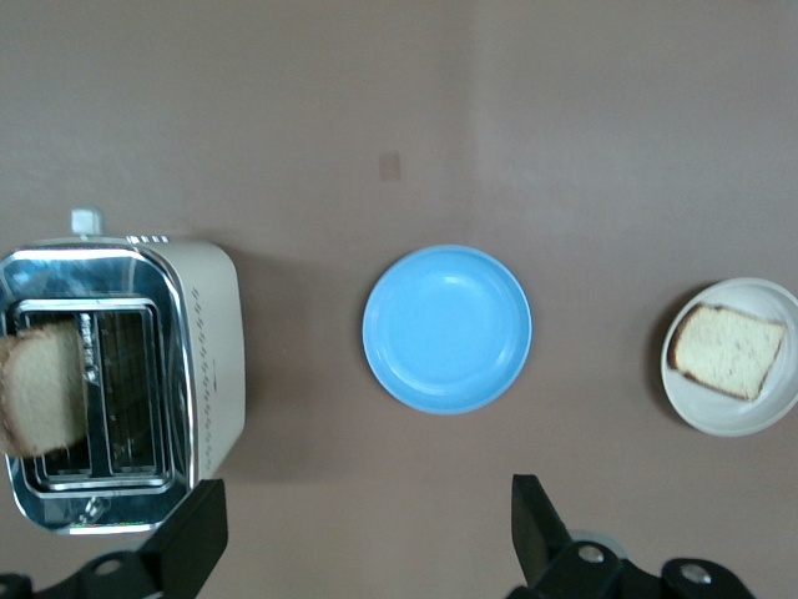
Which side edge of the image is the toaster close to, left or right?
left

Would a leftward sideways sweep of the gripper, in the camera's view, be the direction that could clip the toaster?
yes

